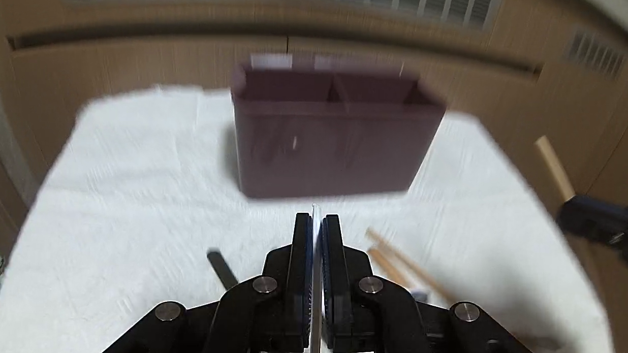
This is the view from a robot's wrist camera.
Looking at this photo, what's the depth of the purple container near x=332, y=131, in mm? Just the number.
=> 249
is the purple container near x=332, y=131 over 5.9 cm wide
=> Yes
